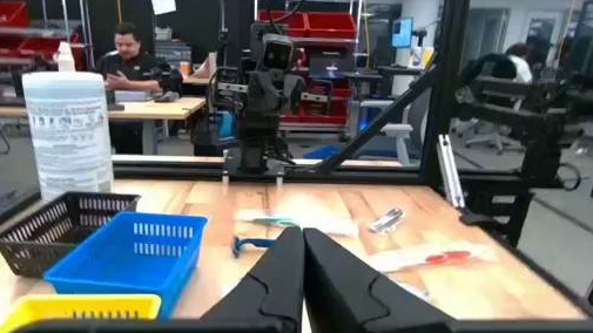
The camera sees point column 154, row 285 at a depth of 15.7 in.
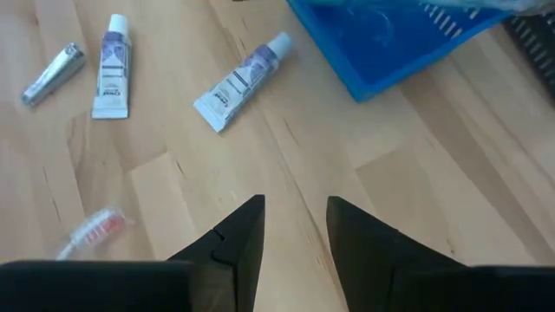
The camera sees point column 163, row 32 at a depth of 11.1 in.
